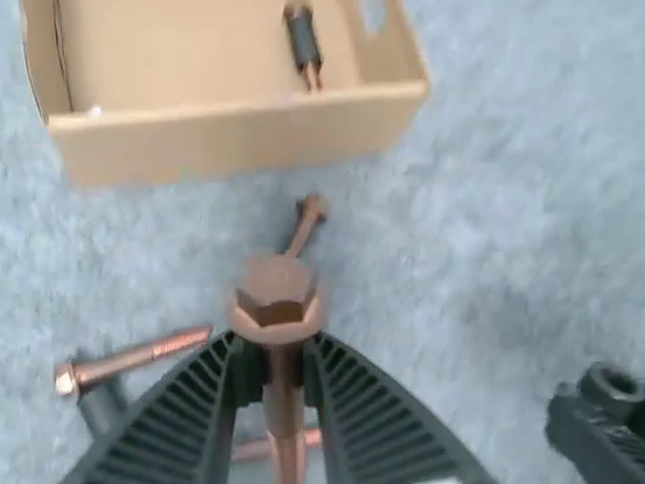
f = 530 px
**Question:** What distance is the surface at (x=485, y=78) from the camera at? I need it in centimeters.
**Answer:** Estimated at 38.1 cm.

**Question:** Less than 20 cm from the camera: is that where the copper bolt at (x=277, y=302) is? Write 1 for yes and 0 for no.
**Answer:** 1

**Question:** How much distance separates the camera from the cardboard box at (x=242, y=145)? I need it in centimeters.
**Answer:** It's about 28.1 cm away.

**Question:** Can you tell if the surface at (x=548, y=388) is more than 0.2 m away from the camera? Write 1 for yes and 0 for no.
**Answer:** 1

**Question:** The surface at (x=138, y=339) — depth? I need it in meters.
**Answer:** It's about 0.270 m away.

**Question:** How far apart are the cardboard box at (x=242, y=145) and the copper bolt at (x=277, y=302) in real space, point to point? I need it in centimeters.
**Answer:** It comes to 19.0 cm.

